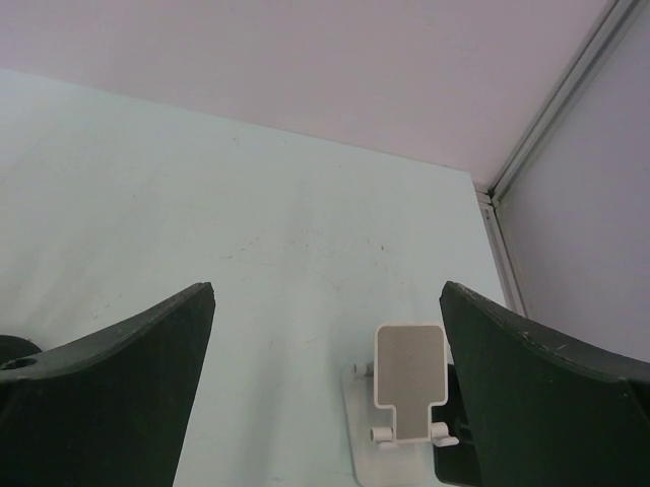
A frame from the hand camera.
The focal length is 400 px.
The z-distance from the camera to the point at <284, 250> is 20 in.
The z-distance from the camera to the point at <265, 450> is 14 in.
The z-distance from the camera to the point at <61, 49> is 24 in.
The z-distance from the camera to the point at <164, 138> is 24 in.
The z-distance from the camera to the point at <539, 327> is 4 in.
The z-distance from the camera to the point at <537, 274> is 24 in.
